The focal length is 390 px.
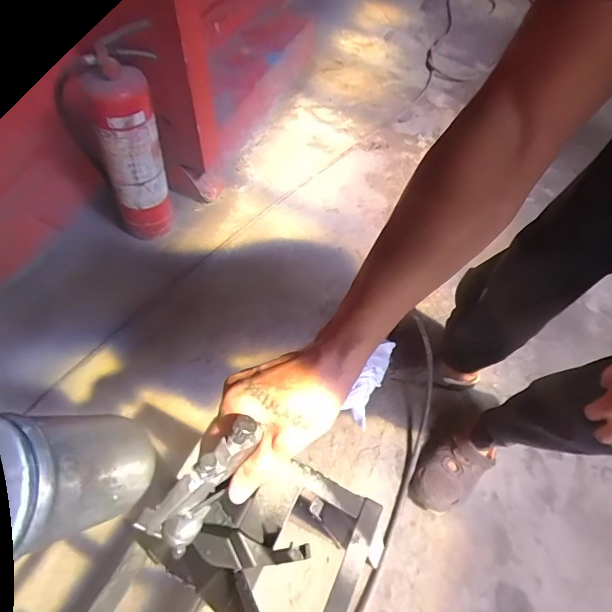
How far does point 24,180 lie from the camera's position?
3.073ft

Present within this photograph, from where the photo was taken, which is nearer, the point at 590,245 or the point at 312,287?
the point at 590,245

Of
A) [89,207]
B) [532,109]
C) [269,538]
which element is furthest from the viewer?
[89,207]

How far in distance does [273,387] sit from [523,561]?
0.829m

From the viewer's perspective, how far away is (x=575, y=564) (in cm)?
79.3

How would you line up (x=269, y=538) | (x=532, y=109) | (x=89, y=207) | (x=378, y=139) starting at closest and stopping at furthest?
(x=532, y=109)
(x=269, y=538)
(x=89, y=207)
(x=378, y=139)

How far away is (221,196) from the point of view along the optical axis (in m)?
1.180

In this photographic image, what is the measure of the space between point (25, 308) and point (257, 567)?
85.0 cm

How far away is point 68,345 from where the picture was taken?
3.289 ft

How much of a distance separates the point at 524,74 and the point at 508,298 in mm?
398

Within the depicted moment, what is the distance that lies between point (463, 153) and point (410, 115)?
54.96 inches

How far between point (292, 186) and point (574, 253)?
0.866 metres

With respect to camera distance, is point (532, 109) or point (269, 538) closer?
point (532, 109)

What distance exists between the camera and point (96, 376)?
34.60 inches

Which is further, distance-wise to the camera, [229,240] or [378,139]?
[378,139]

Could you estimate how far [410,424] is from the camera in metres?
0.902

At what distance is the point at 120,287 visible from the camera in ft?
3.380

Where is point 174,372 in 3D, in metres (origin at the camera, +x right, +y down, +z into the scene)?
(-0.302, 0.153, 0.901)

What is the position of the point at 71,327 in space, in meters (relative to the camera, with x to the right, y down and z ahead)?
(-0.603, 0.054, 1.002)

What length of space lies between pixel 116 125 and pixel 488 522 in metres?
1.134

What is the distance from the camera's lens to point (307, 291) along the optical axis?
1.047 metres

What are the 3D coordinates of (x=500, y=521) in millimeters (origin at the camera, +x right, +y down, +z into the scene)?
(417, 462, 835)

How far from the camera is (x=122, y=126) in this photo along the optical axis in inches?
31.23
